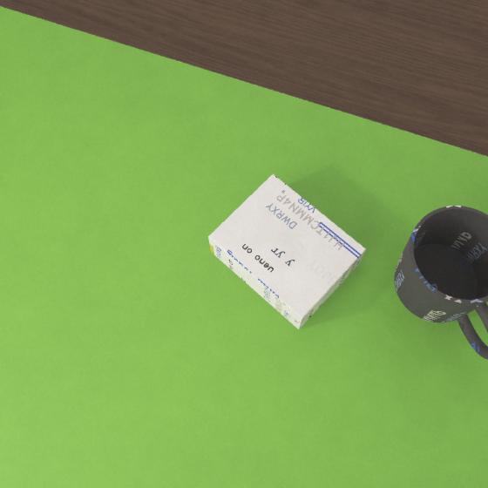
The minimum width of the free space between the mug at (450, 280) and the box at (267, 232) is 3.1 cm.
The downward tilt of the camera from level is 68°.
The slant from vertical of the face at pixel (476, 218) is 3°.
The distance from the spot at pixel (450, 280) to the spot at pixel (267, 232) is 17.1 cm.
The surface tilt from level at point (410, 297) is 86°.
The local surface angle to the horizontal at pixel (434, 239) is 86°.
